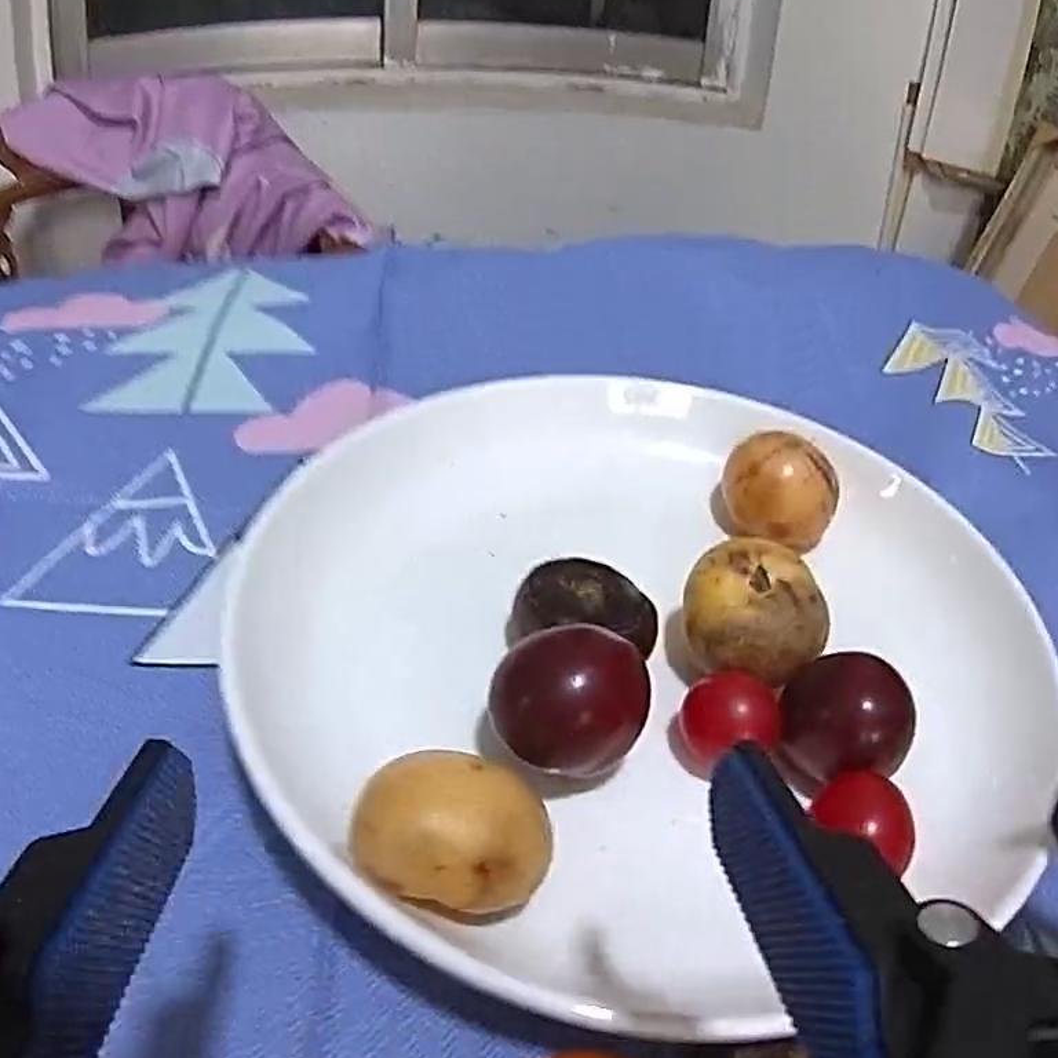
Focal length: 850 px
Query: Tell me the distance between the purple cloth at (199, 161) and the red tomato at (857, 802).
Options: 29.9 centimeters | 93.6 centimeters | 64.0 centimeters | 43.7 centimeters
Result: 93.6 centimeters
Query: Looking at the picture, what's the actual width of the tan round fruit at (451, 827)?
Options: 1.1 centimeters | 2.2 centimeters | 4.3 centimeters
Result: 4.3 centimeters
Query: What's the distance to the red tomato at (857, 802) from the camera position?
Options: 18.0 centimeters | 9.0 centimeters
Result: 18.0 centimeters
